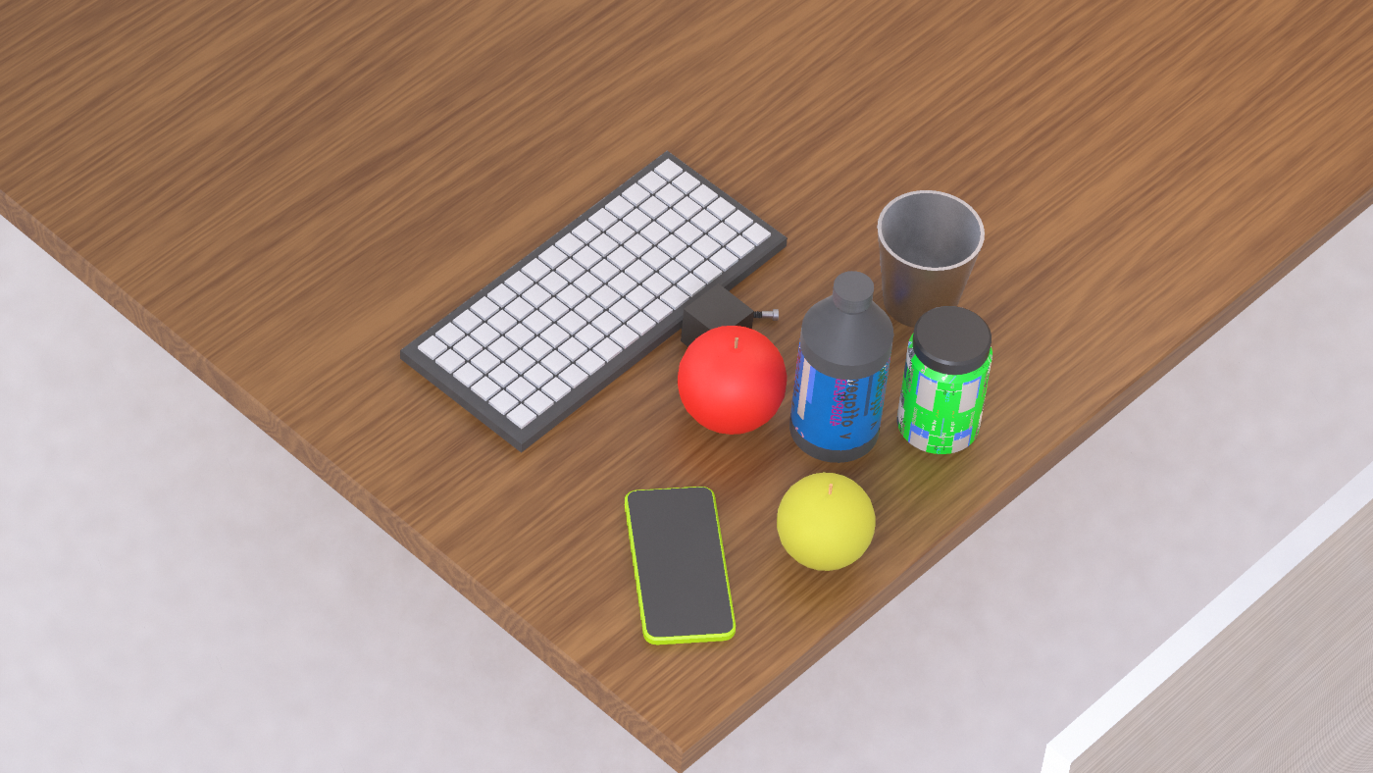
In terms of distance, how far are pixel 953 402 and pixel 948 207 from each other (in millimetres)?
193

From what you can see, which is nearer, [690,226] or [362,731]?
[690,226]

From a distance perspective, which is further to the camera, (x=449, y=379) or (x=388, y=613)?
(x=388, y=613)

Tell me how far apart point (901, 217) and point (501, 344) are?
1.079 ft

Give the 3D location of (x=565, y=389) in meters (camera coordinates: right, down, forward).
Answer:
(-0.092, 0.003, 3.513)

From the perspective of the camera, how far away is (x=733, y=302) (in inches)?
139.84

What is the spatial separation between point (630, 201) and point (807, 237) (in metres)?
0.144

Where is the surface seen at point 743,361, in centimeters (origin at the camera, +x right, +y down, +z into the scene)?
(4.3, -1.9, 346.6)

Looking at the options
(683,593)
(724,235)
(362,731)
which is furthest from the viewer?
(362,731)

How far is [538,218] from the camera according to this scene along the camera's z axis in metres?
3.647

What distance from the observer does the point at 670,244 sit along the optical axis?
3.615 metres

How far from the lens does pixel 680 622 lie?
133.43 inches

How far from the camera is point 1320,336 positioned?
445.1cm

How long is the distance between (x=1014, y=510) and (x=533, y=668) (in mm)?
488

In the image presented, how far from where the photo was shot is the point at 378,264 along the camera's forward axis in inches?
141.94

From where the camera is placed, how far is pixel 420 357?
3529 mm

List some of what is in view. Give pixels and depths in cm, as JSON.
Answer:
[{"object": "phone", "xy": [680, 565], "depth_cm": 342.3}, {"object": "jar", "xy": [944, 380], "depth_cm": 344.6}]

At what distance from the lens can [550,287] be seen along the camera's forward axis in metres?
3.578
